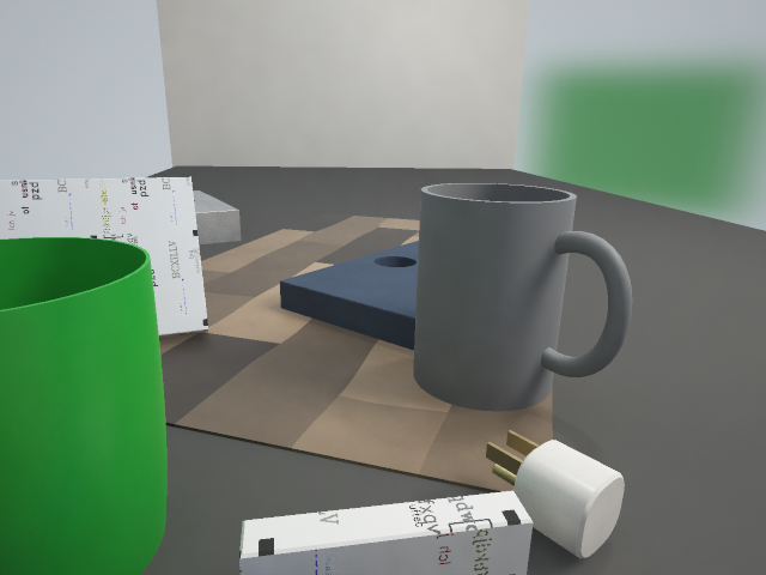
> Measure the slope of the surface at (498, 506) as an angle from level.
about 0 deg
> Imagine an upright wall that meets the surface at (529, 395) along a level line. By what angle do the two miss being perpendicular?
about 90 deg
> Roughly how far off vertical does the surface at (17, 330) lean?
about 0 deg
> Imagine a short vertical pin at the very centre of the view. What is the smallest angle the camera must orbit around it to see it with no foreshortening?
about 18 deg
